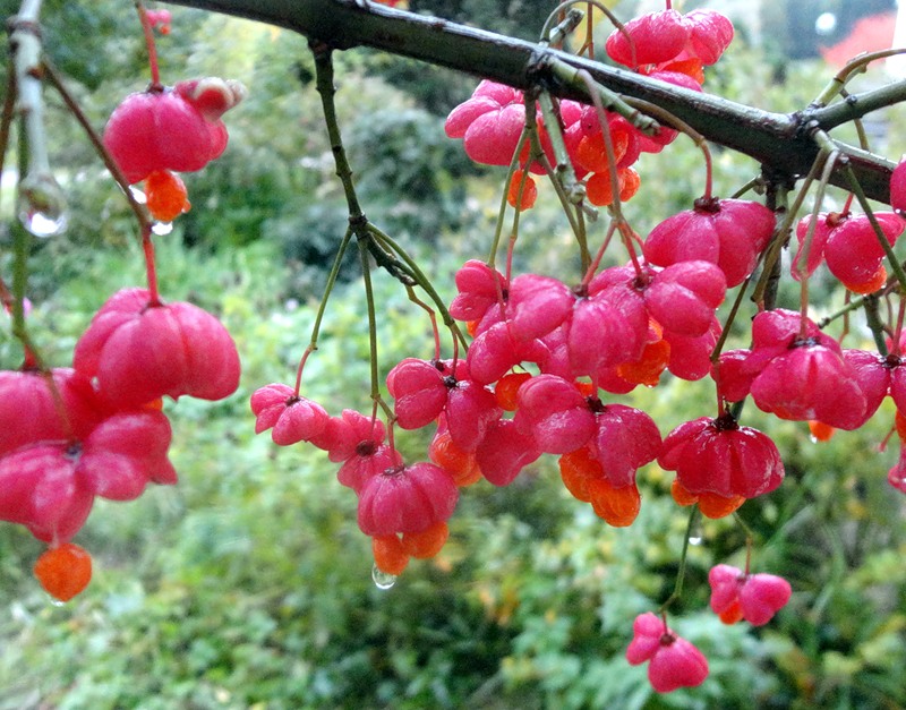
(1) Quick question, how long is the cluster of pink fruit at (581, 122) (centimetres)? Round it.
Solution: 3
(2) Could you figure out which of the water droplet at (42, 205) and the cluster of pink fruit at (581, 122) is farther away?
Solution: cluster of pink fruit
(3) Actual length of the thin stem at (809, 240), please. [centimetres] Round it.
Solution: 2
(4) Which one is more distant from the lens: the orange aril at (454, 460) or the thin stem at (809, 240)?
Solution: orange aril
